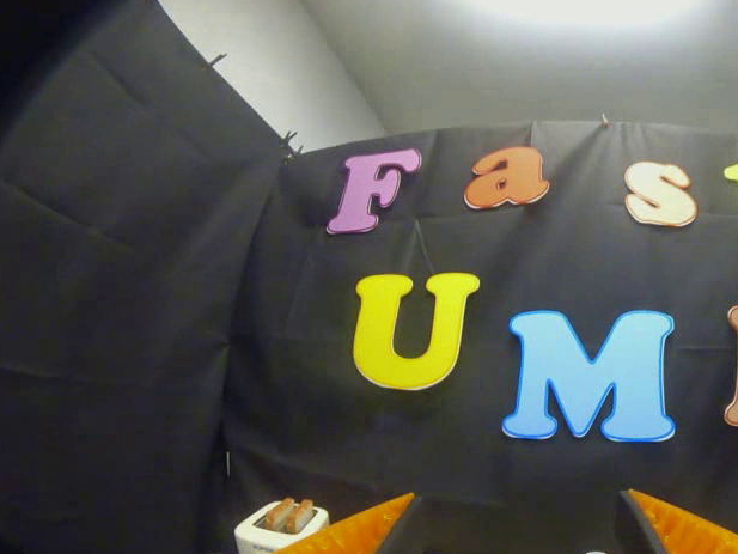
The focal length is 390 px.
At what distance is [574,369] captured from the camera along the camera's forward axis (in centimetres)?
66.4

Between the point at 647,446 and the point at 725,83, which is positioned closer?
the point at 647,446

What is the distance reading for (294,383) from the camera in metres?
0.975

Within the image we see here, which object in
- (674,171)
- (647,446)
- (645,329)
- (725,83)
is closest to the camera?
(647,446)

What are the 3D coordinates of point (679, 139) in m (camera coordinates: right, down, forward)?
(0.749, -0.479, 0.748)

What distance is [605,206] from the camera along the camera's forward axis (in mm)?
767

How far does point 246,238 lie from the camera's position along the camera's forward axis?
1.209m

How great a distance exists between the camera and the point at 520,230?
84.1 cm

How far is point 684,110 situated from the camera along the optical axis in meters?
1.195

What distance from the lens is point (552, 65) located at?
1333 millimetres

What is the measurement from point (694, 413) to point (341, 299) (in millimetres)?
864

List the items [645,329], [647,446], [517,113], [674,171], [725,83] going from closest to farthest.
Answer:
1. [647,446]
2. [645,329]
3. [674,171]
4. [725,83]
5. [517,113]

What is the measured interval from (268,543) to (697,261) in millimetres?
1009

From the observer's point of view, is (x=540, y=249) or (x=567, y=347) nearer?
(x=567, y=347)

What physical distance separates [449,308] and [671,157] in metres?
0.720

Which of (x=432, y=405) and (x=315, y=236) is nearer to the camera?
(x=432, y=405)

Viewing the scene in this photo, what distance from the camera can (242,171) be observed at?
3.842ft

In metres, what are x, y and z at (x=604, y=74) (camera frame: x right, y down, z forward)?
(0.844, -1.059, 1.258)

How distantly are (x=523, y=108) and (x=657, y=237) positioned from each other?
4.076ft

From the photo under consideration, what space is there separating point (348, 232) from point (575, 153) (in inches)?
25.09

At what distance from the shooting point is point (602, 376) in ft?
2.072

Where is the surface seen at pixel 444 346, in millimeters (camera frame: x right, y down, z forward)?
(160, 170, 818)

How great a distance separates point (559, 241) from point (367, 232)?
49.2 cm
